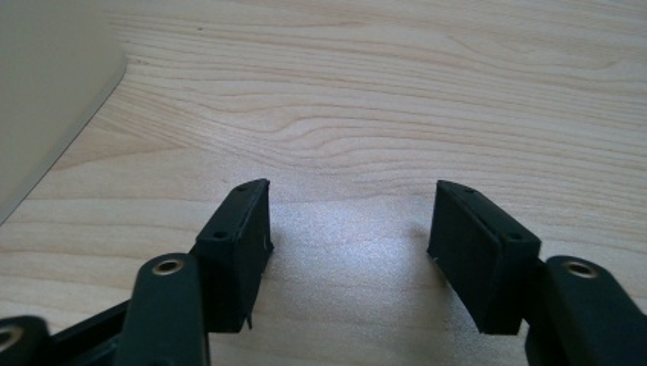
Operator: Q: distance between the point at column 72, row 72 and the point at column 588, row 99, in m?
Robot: 0.212
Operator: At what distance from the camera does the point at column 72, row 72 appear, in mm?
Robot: 125
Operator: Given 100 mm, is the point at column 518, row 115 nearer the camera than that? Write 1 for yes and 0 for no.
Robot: 0
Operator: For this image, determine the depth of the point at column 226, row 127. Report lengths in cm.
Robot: 13.4
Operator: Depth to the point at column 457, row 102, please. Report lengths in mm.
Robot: 142
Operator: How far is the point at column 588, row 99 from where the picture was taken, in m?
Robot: 0.144
